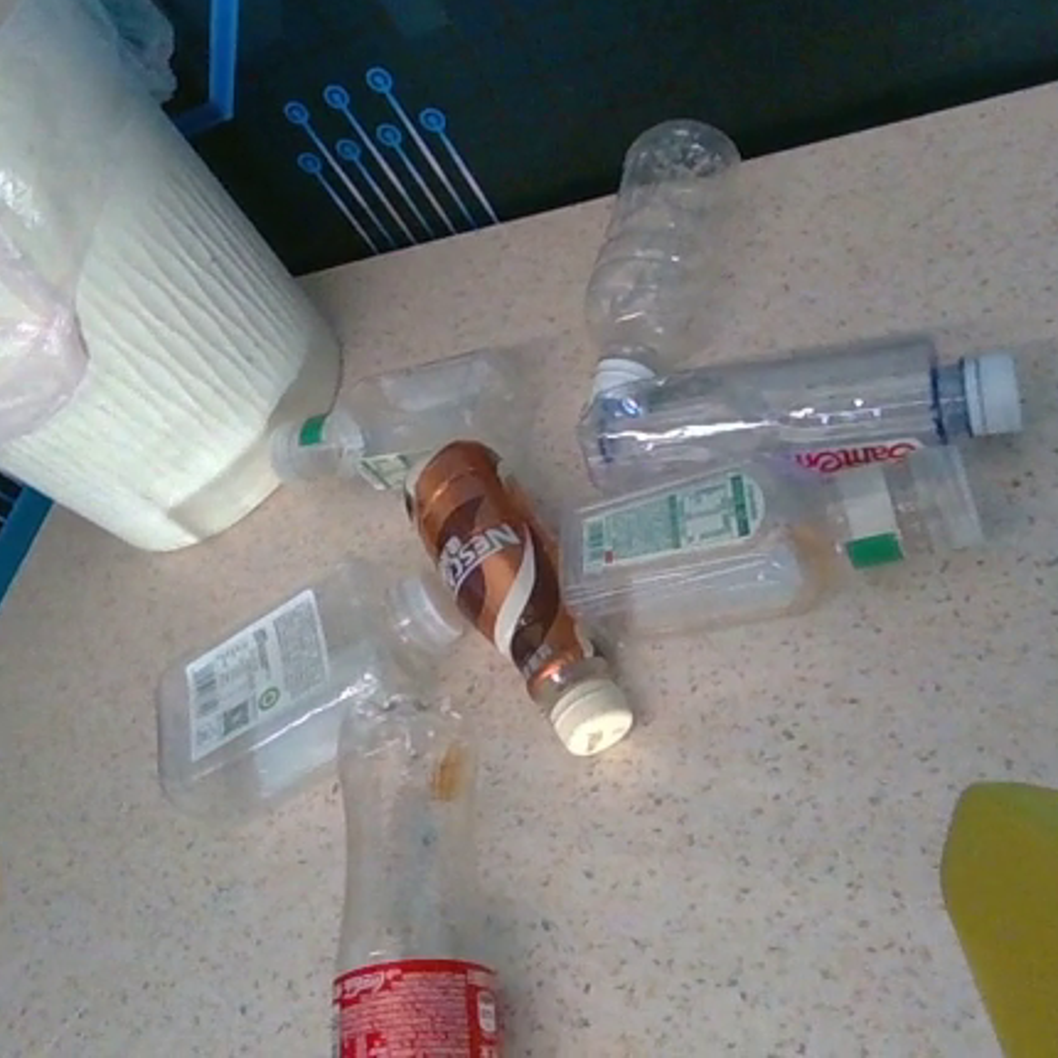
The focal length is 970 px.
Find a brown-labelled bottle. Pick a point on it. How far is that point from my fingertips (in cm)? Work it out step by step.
Where the fingertips would meet: at (463, 835), depth ≈ 9.3 cm
Brown-labelled bottle: at (485, 542), depth ≈ 44.3 cm
Ahead = object depth - fingertip depth = 44.3 - 9.3 = 35.0 cm
Right of the fingertips ≈ 1.6 cm
Down from the fingertips ≈ -0.5 cm
Straight-line distance = sqrt(ahead^2 + right^2 + down^2) = sqrt(35.0^2 + 1.6^2 + (-0.5)^2) = 35.0 cm
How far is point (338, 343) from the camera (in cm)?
69.5
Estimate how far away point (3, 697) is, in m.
0.68
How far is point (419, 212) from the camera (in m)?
0.71
